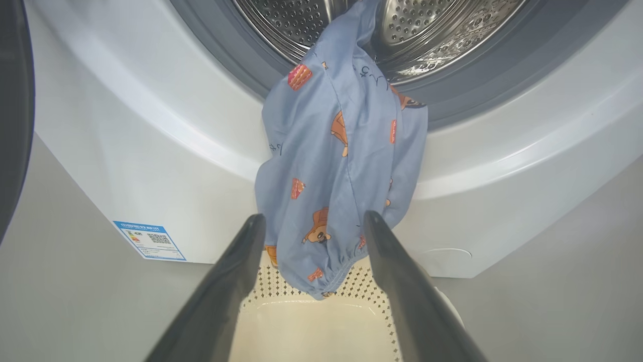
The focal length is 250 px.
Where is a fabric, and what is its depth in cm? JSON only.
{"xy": [347, 127], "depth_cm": 17.8}
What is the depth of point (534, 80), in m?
0.180
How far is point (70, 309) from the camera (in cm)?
33.3
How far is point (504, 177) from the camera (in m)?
0.232
